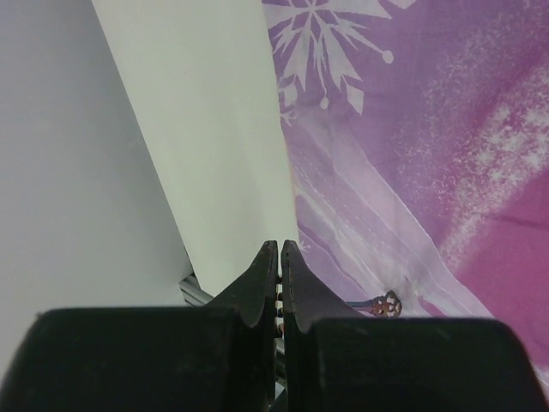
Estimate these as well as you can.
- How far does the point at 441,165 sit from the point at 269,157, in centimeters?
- 14.4 cm
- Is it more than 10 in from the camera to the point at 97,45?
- Yes
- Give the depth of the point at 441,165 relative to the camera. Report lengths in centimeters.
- 19.2 cm
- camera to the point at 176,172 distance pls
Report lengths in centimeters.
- 42.6 cm
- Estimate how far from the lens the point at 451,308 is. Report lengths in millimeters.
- 235 mm
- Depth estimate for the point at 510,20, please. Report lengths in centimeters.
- 14.3 cm
